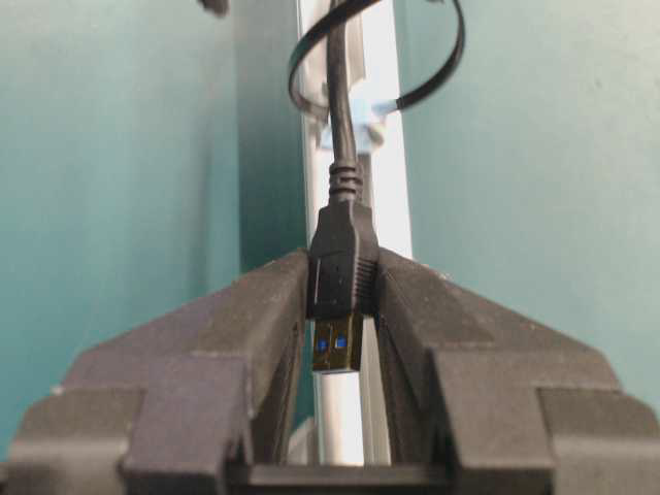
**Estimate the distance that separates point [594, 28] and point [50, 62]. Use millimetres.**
Approx. 195 mm.

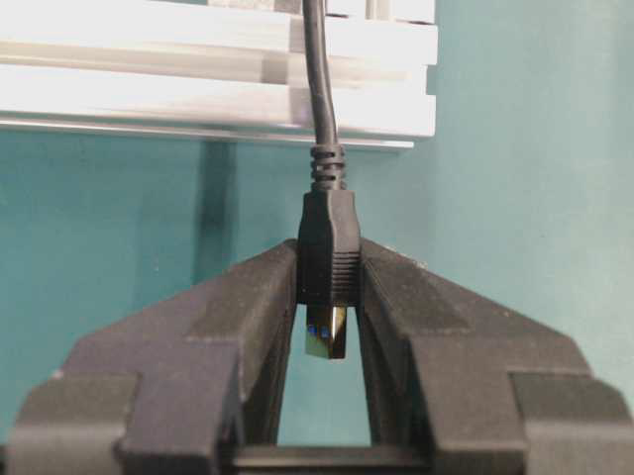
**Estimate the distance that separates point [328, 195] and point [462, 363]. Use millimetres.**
Approx. 81 mm.

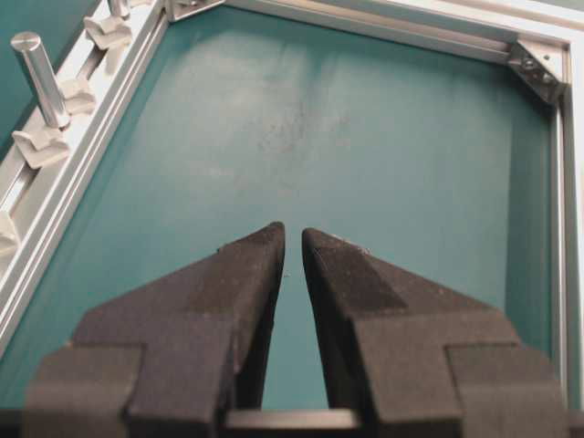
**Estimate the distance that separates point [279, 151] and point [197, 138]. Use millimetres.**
Approx. 45 mm.

